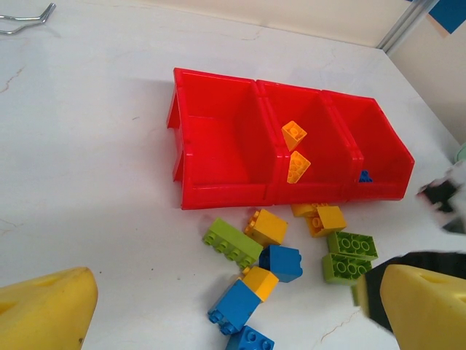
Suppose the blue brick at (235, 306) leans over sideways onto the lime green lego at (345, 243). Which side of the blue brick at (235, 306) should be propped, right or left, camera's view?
right
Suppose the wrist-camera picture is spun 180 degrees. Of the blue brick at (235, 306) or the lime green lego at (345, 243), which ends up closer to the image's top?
the blue brick
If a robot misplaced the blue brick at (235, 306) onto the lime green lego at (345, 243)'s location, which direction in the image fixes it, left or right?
left
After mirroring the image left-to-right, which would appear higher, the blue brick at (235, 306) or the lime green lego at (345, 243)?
the lime green lego
